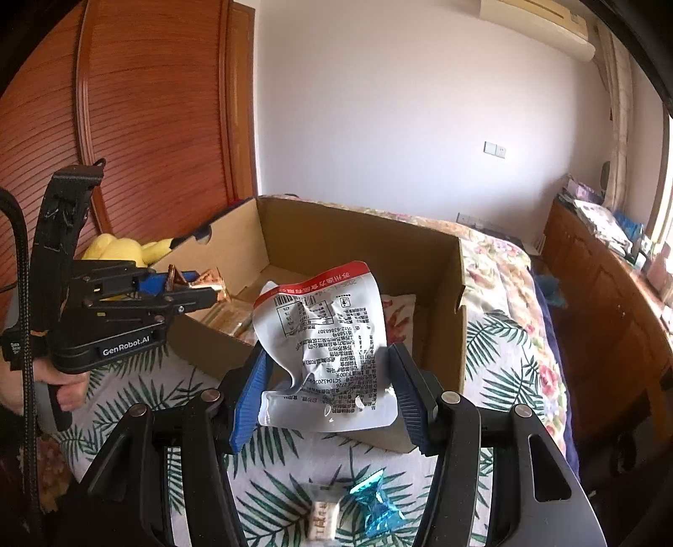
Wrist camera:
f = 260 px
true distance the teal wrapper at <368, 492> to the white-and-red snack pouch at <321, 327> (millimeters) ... 170
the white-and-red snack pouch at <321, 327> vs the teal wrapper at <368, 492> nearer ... white-and-red snack pouch
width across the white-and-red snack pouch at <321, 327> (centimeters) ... 5.2
